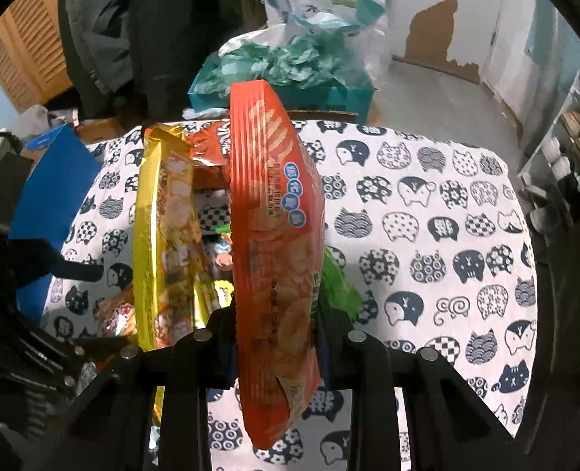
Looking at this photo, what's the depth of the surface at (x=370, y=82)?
13.8 in.

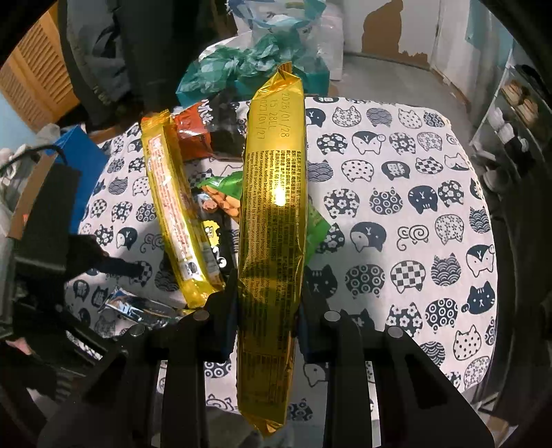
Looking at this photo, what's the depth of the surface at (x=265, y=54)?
12.1 in.

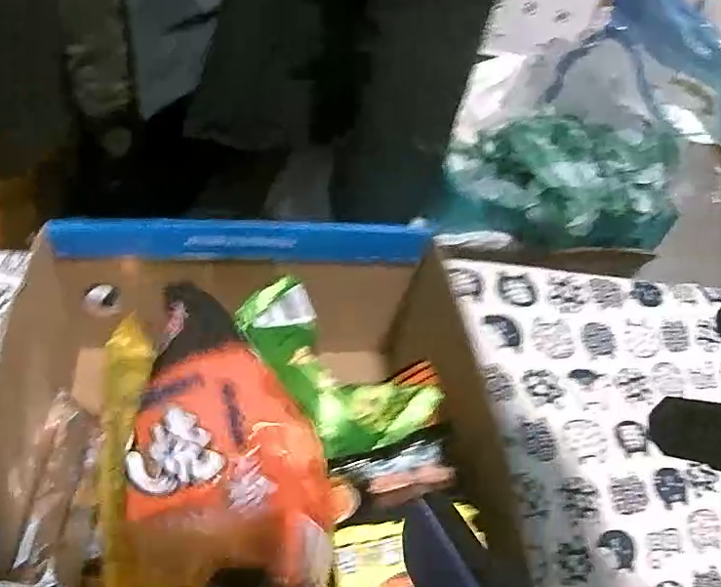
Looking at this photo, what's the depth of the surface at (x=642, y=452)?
16.7 in.

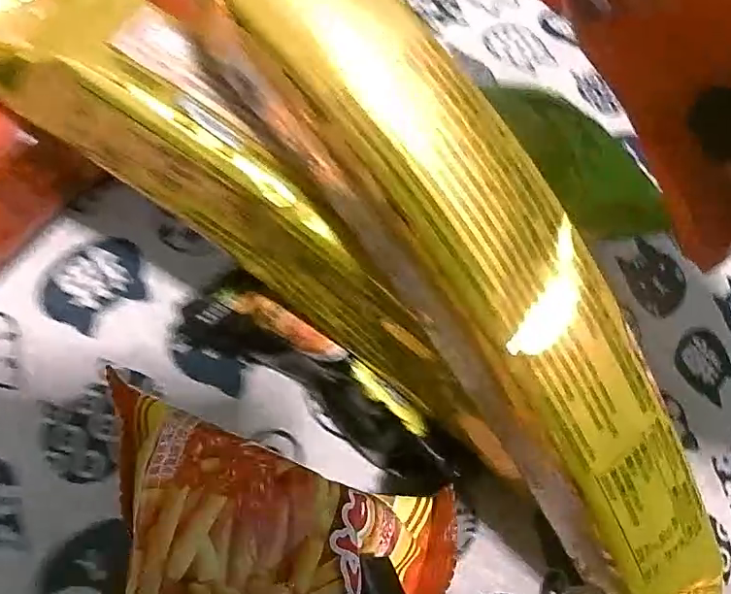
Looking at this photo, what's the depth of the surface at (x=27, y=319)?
6.9 in.

